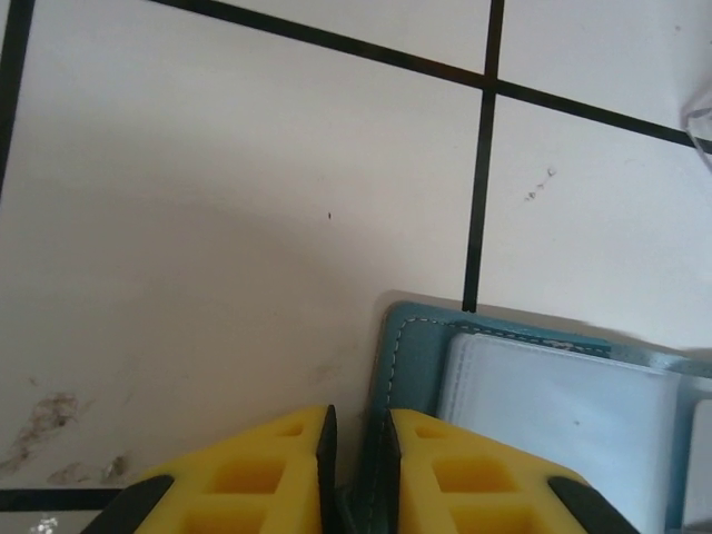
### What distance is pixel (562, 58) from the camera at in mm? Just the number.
116

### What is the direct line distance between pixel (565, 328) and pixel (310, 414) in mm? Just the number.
70

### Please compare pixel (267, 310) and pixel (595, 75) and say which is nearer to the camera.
pixel (267, 310)

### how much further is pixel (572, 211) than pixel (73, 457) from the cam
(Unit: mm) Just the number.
33

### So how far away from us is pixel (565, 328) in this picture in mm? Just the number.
112

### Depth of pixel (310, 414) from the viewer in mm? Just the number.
85

